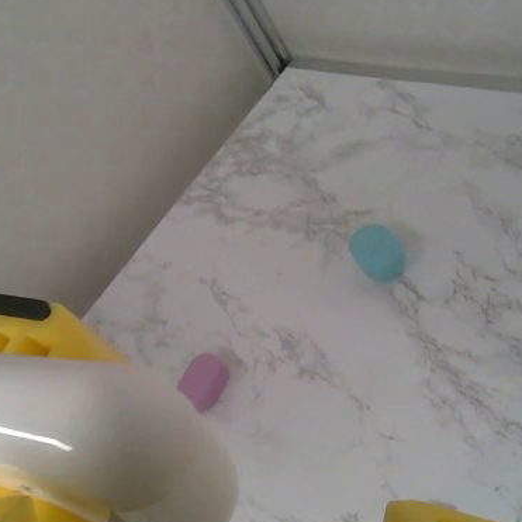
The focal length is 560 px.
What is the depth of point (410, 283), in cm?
50.9
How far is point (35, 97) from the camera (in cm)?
67.4
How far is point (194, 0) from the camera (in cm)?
74.8
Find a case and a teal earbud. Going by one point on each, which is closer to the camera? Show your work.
Case: pixel (73, 448), depth ~ 8.3 cm
Teal earbud: pixel (376, 251), depth ~ 51.6 cm
Depths: 8.3 < 51.6
Answer: case
